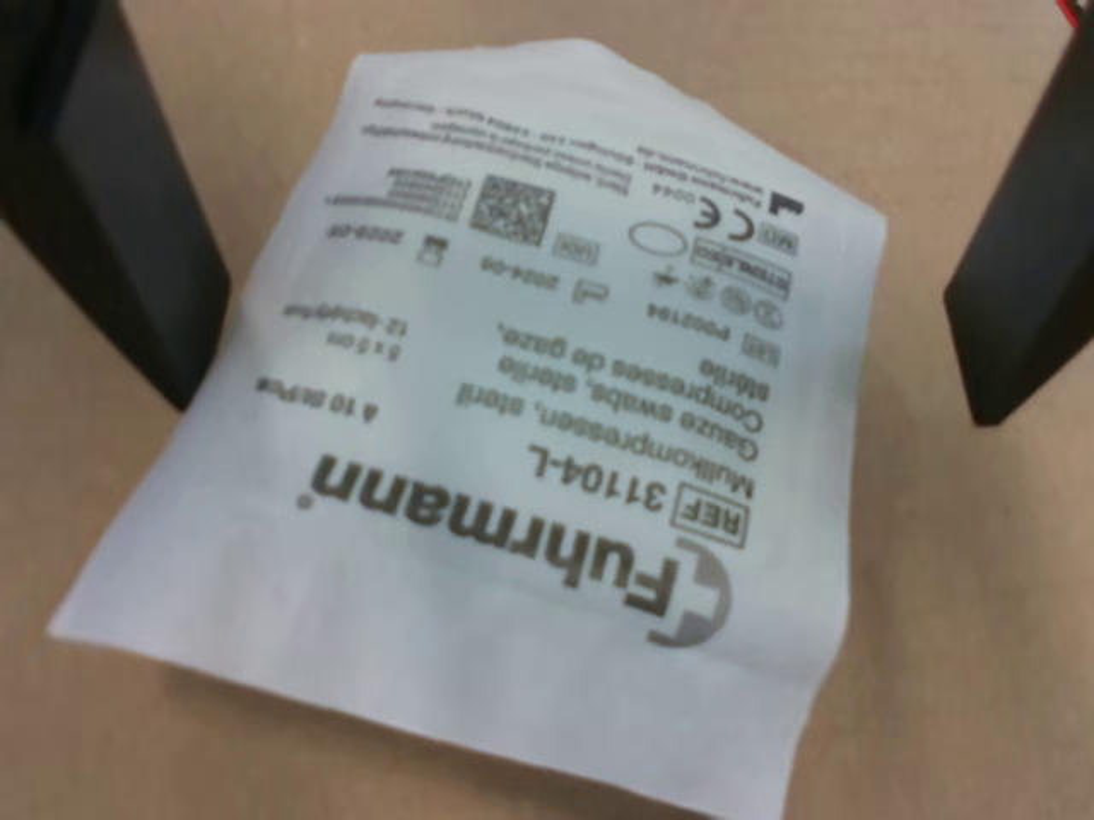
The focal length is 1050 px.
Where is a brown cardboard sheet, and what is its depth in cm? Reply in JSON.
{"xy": [956, 651], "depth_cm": 13.2}
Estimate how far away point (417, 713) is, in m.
0.099
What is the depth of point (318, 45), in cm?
16.7
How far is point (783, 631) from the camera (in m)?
0.105
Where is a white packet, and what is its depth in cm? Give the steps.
Position in the image: (494, 443)
Opposite edges: (238, 316), (848, 483)
Apparent size = sqrt((848 - 238)**2 + (483 - 316)**2) = 632 px
Physical size ~ 6.9 cm
Distance from the camera = focal length * physical size / apparent size = 1050 * 6.9 / 632 = 11.5 cm
